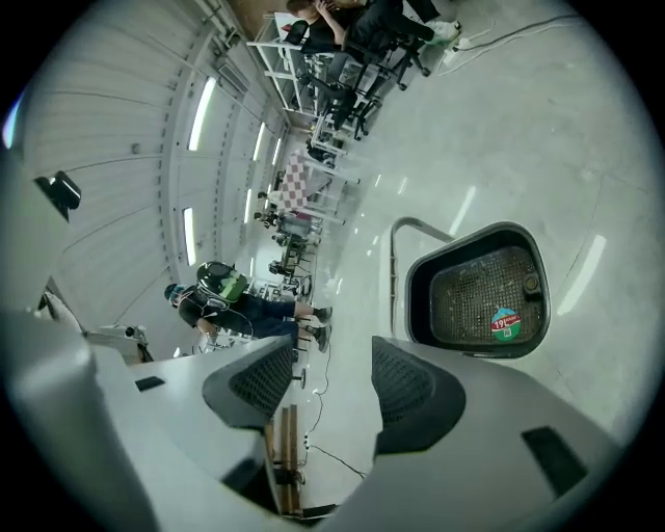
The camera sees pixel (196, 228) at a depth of 296.4 centimetres.
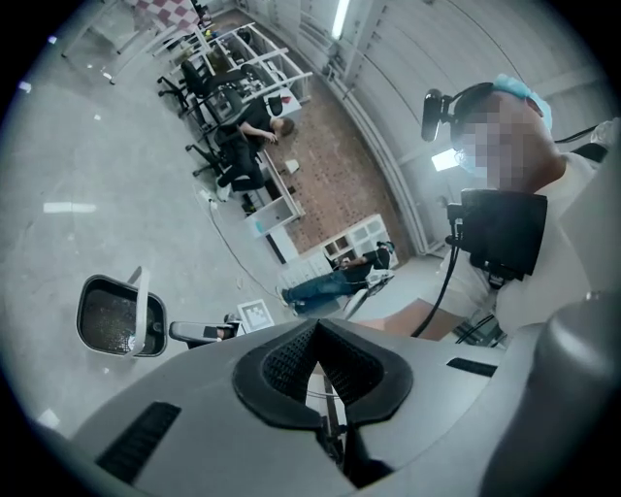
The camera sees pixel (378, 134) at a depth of 195.7 centimetres.
